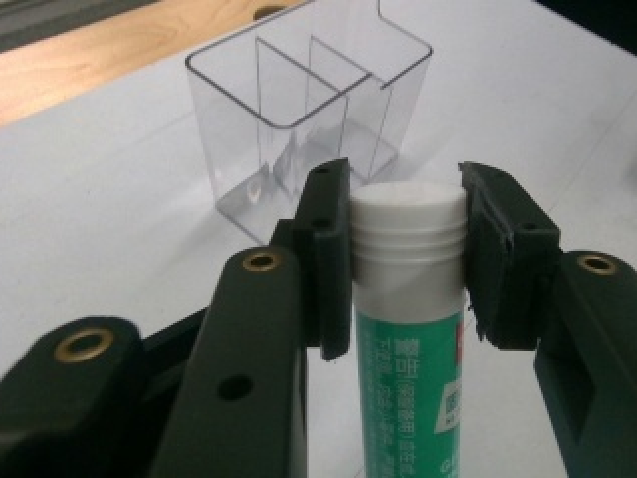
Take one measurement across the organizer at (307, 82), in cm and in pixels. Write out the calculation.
True size ~ 13.9 cm
Opposite edges: (205, 158), (430, 52)
Size in pixels = sqrt((430 - 205)**2 + (158 - 52)**2) = 249 px
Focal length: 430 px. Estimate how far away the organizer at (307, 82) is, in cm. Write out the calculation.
Distance from the camera = focal length * true size / size in pixels = 430 * 13.9 / 249 = 24.0 cm
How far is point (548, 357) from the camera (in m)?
0.082
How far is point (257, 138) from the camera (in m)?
0.188
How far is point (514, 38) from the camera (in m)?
0.451
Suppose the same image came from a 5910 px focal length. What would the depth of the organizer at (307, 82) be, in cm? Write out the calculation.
Distance from the camera = focal length * true size / size in pixels = 5910 * 13.9 / 249 = 329.9 cm
